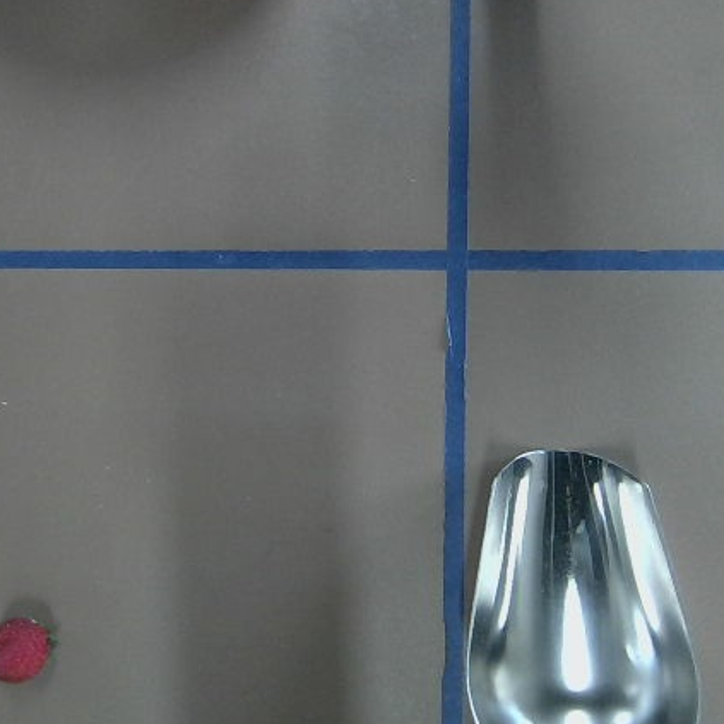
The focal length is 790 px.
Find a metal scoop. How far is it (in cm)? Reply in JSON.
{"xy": [574, 594], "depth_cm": 36.2}
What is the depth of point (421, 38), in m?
0.41
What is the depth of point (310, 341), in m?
0.41
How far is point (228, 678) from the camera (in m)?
0.40
